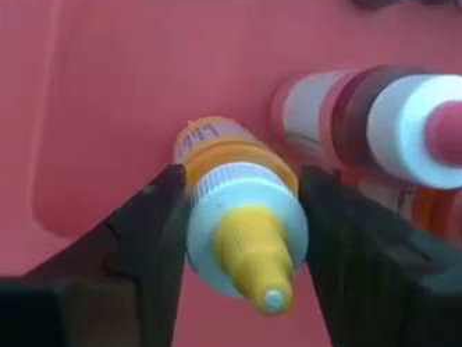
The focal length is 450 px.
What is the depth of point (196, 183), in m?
0.101
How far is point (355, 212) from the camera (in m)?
0.080
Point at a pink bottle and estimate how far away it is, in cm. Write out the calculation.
Position in the image: (426, 131)
Edge pixels: (407, 182), (422, 74)
Size in pixels = √((422 − 407)² + (182 − 74)²) = 109 px
Actual size ≈ 2.6 cm
Distance = focal length × actual size / size in pixels = 450 × 2.6 / 109 = 10.7 cm
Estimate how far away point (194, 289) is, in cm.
19.6
